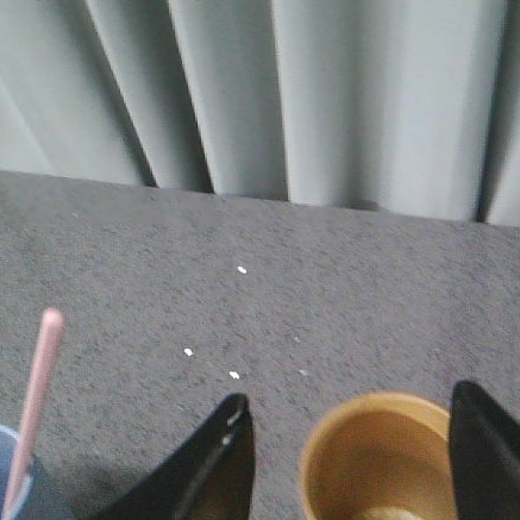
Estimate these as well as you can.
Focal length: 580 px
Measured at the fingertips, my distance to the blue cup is 23.9 cm.
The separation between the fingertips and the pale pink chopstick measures 14.9 cm.
